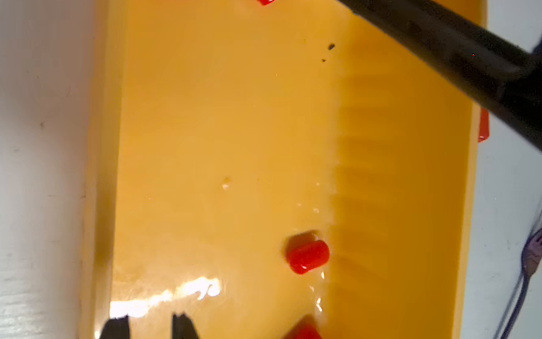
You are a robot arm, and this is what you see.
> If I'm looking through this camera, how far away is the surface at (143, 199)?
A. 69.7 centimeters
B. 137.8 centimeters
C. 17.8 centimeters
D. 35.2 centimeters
C
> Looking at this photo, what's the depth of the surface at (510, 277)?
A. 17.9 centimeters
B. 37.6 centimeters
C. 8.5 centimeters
B
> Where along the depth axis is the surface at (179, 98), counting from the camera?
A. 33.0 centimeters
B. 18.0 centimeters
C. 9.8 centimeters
B
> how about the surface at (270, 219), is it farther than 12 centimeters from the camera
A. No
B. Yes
B
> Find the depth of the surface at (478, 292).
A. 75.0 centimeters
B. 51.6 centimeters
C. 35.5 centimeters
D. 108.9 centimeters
C
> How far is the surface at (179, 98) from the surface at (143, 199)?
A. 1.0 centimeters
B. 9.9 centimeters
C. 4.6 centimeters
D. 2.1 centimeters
C
